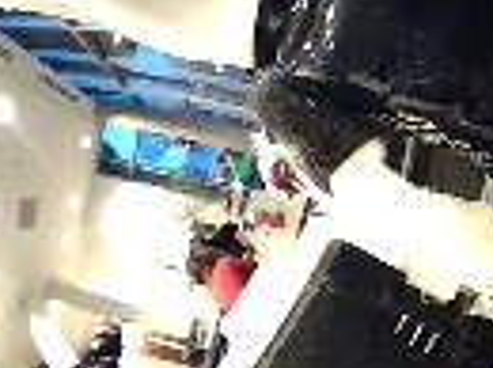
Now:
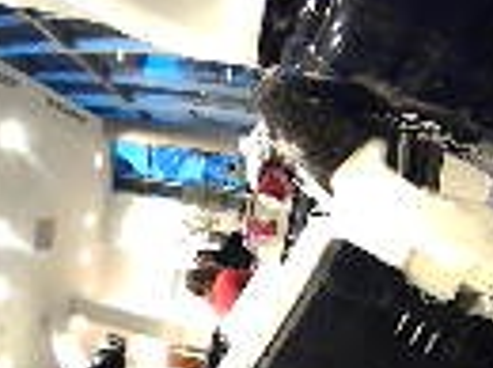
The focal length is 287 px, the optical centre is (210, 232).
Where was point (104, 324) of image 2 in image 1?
[82, 308]
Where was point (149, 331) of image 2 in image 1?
[126, 317]
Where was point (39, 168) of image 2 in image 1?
[27, 147]
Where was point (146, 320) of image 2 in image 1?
[123, 306]
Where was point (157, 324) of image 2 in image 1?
[134, 310]
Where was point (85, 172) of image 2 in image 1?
[72, 153]
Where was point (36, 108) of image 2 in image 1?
[28, 84]
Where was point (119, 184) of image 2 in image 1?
[104, 167]
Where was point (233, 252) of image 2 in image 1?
[223, 245]
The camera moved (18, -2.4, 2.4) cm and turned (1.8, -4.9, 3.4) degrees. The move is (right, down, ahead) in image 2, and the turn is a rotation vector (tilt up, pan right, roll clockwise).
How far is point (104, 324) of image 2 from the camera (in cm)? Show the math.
Same point in image 1: (82, 308)
Lens distortion: too large to triangulate
Depth ≈ 616.4 cm
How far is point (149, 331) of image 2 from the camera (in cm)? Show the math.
Same point in image 1: (126, 317)
Lens distortion: small
Without the rotation = (126, 317) rotated by (-1.8, 4.9, -3.4) degrees = (157, 329)
Parallax in x = 157 − 149 = 8 px, too small to triangulate
Depth ≈ 613.0 cm
